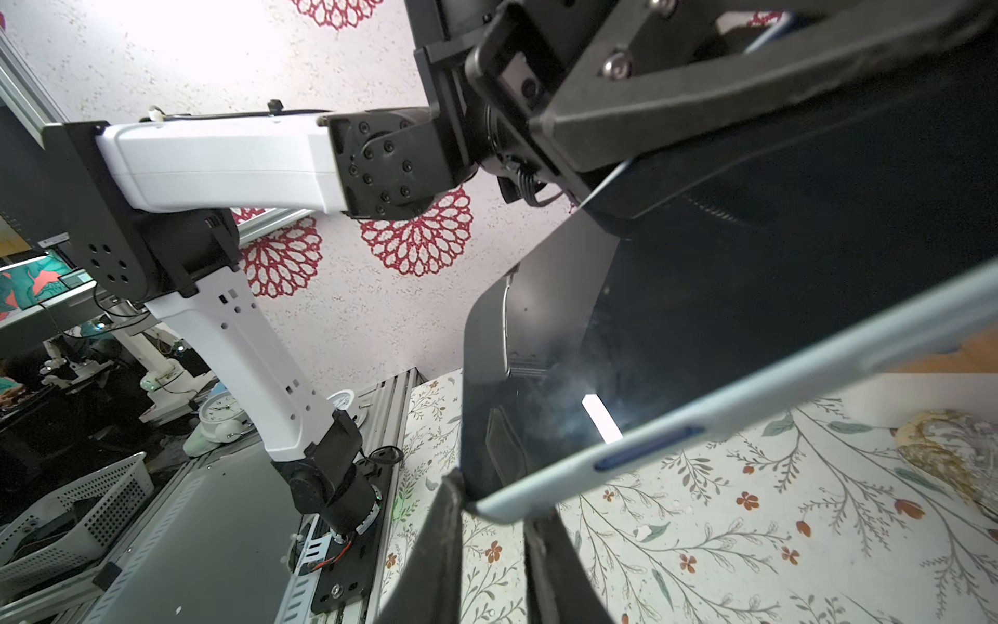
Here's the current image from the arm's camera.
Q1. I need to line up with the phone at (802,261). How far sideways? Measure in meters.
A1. 0.052 meters to the right.

